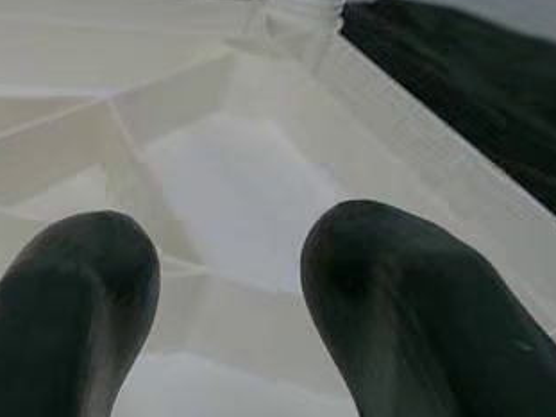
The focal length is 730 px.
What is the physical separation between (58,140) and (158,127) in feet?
0.22

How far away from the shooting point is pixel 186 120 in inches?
13.69

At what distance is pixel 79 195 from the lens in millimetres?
272

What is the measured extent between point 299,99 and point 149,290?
29.0 cm

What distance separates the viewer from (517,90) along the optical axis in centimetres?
56.7

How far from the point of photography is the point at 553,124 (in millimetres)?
526

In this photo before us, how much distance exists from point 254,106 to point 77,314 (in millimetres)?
316

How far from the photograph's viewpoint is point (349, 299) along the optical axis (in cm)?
8.9

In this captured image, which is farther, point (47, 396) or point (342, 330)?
point (342, 330)

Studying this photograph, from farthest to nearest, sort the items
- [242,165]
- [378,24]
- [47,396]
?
[378,24] → [242,165] → [47,396]

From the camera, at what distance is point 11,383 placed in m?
0.06

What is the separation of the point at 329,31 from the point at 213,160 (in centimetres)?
12.8

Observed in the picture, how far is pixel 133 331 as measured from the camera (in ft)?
0.28

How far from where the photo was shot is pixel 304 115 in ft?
1.21

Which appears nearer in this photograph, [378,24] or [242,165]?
[242,165]

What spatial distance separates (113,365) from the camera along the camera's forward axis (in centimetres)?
7.7

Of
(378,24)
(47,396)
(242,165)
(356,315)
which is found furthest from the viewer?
(378,24)

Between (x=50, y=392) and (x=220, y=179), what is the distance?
0.848 feet

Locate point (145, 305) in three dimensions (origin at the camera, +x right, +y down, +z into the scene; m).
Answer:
(-0.017, 0.012, 0.091)

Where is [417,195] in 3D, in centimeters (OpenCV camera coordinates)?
(5.9, -0.6, 33.0)

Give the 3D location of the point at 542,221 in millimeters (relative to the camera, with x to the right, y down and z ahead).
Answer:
(104, 5, 309)
